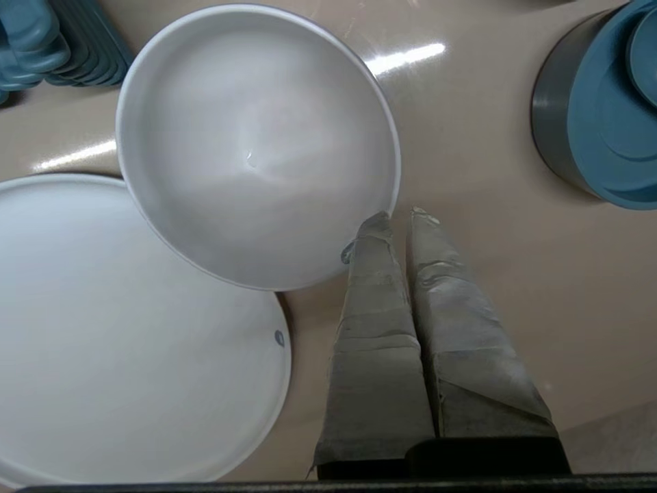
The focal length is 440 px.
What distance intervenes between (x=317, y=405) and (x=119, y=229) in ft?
0.624

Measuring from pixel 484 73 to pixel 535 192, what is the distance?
89mm

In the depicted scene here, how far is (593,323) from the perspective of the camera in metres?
0.332

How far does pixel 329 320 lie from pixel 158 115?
0.592ft

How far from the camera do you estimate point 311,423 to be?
13.77 inches

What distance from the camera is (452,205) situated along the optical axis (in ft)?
0.982

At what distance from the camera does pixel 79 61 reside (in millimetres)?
202

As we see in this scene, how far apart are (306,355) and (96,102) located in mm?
213

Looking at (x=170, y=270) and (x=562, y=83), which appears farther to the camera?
(x=170, y=270)

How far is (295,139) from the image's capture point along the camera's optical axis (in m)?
0.223

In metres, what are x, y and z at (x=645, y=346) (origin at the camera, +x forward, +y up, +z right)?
(0.340, -0.082, 0.261)

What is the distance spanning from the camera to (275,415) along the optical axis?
12.92 inches

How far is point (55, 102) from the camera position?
27.3cm

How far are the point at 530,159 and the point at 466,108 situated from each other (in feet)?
0.192

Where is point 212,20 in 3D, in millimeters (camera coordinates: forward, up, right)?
(175, 87, -45)

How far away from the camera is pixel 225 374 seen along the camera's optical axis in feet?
1.077

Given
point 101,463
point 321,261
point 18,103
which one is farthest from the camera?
point 101,463

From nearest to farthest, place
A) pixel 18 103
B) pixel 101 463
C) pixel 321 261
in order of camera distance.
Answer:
pixel 321 261
pixel 18 103
pixel 101 463

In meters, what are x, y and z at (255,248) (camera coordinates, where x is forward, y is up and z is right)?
(0.221, -0.001, -0.036)

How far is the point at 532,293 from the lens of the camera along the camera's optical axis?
32.3 cm

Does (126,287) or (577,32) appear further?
(126,287)

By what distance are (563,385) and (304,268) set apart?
0.271 metres
